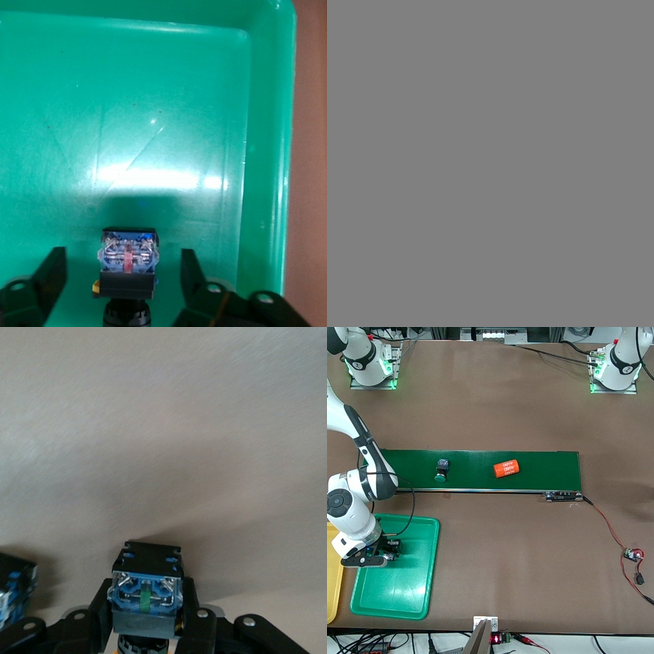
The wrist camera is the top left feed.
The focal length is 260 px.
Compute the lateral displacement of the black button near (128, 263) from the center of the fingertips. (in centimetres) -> Right: 0.2 centimeters.
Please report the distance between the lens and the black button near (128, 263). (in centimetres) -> 15.5 centimeters.
